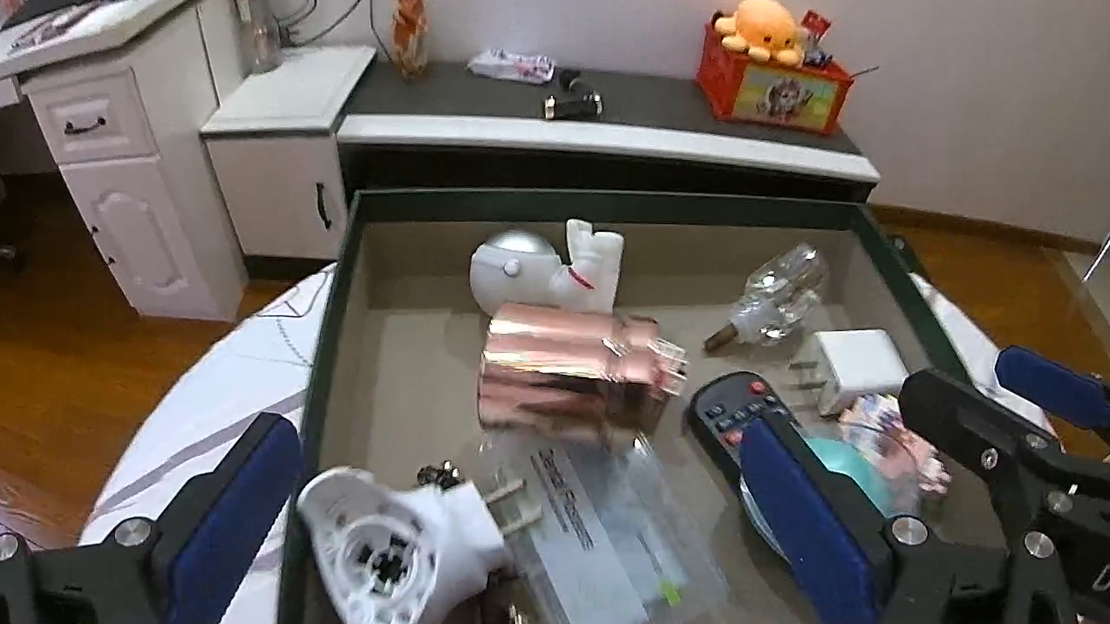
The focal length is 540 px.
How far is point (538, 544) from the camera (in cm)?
15.5
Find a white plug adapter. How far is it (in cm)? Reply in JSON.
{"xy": [398, 549], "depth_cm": 14.1}
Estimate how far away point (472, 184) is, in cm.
104.9
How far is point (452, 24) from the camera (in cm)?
118.3
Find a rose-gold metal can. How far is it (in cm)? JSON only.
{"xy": [573, 376], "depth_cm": 15.0}
